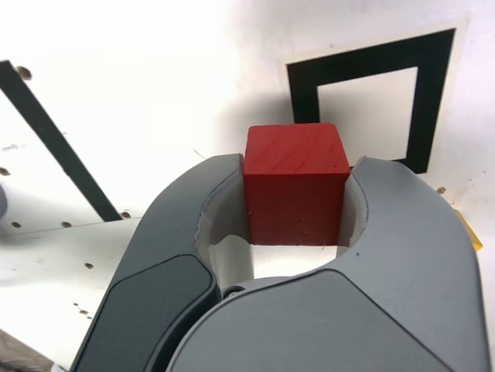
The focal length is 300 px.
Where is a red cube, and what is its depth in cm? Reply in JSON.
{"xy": [295, 194], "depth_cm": 10.9}
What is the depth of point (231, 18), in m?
0.172
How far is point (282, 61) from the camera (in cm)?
18.7
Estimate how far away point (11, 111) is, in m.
0.215
